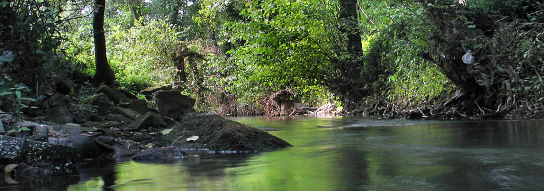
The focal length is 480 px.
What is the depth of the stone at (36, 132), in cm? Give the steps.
Endpoints: (13, 125), (49, 132)
Actual size ~ 34.4 cm
Size in the image = sqrt((49 - 13)**2 + (132 - 125)**2) = 37 px
Distance = focal length * actual size / size in the image = 480 * 34.4 / 37 = 446.3 cm
